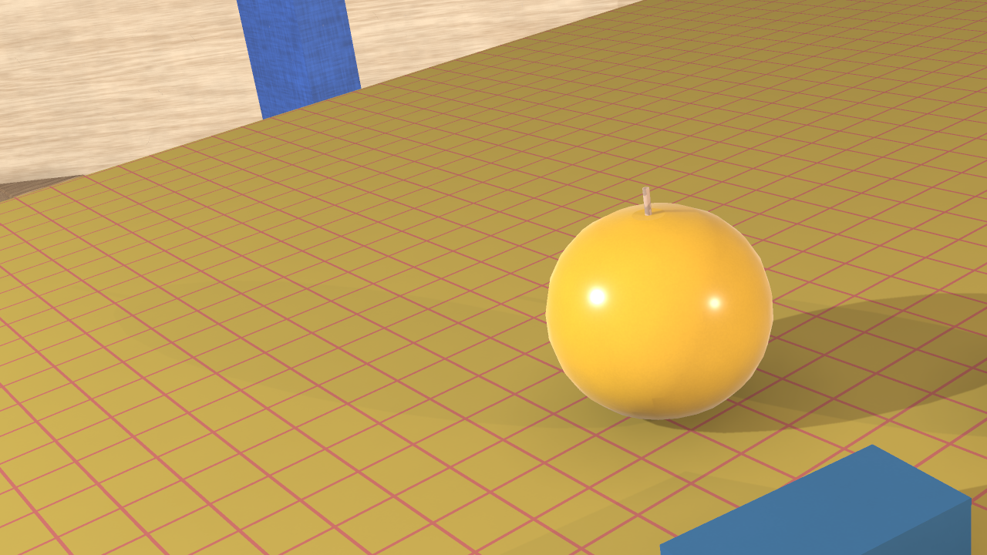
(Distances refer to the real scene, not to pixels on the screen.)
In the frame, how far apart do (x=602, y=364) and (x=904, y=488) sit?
11.4 centimetres

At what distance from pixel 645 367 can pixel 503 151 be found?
391 mm

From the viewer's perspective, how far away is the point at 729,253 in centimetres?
44.7

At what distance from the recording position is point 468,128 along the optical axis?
871 millimetres

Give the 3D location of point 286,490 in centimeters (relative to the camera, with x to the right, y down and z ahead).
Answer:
(-7.7, 7.9, 47.0)

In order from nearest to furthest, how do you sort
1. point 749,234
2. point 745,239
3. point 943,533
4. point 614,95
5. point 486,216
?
1. point 943,533
2. point 745,239
3. point 749,234
4. point 486,216
5. point 614,95

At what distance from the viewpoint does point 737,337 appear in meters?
0.442

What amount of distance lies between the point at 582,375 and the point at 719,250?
0.066 m

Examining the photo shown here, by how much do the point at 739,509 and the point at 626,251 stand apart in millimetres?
106

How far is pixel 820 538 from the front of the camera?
359 millimetres

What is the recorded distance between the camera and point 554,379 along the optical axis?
1.704ft

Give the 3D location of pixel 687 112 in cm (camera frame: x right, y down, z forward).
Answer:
(12.7, -10.8, 83.1)

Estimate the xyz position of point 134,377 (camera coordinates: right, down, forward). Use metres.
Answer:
(-0.164, 0.046, 0.579)

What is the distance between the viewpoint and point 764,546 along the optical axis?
1.179 feet

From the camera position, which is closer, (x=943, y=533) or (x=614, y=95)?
(x=943, y=533)

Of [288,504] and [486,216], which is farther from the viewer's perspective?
[486,216]

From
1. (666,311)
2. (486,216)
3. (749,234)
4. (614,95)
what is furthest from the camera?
(614,95)

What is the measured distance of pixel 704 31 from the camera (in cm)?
102.7

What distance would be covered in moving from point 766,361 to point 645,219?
0.093 m

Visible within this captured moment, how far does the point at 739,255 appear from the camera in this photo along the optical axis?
44.9 centimetres

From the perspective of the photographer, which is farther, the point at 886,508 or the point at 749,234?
the point at 749,234

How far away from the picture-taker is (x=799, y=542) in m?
0.359

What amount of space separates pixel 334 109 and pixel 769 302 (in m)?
0.573
